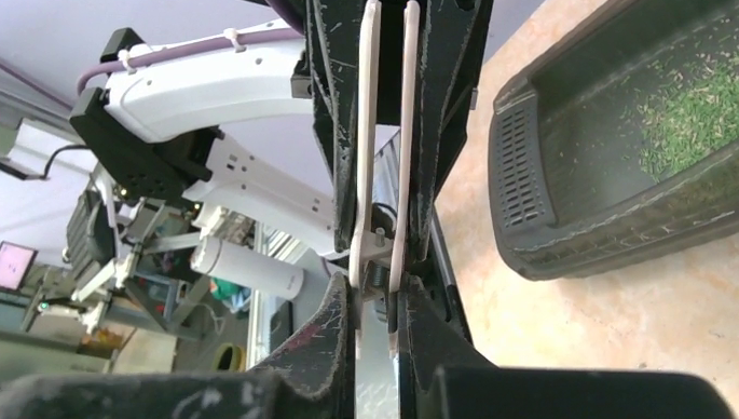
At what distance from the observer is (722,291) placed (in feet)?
1.146

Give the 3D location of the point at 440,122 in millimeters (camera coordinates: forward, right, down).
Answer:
(138, 21, -26)

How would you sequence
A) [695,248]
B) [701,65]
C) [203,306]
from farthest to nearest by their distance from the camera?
1. [203,306]
2. [701,65]
3. [695,248]

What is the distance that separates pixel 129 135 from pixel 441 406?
42.0 centimetres

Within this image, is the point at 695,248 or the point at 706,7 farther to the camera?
the point at 706,7

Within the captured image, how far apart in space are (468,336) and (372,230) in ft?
1.507

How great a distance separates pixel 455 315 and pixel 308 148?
1.491 feet

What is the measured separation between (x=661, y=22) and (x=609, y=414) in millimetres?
547

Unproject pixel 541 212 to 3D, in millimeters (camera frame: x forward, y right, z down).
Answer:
(433, 163, 3)

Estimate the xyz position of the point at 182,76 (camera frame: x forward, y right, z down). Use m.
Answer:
(0.349, -0.135, -0.097)

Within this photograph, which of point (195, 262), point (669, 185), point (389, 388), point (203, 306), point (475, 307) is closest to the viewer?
point (669, 185)

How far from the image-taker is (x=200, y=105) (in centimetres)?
36.3

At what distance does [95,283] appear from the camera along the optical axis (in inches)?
34.83

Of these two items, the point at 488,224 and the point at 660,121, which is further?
the point at 488,224

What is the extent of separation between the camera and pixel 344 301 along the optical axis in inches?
4.47

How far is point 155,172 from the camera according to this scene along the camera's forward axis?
428 millimetres

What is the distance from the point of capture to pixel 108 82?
0.372 m

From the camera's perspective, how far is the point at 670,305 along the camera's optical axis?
0.378 metres

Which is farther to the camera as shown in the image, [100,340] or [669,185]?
[100,340]

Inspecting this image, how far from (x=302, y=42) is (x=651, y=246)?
0.309 meters

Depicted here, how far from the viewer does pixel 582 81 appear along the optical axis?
1.709 ft

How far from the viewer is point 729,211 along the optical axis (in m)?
0.308

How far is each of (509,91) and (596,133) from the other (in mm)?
108
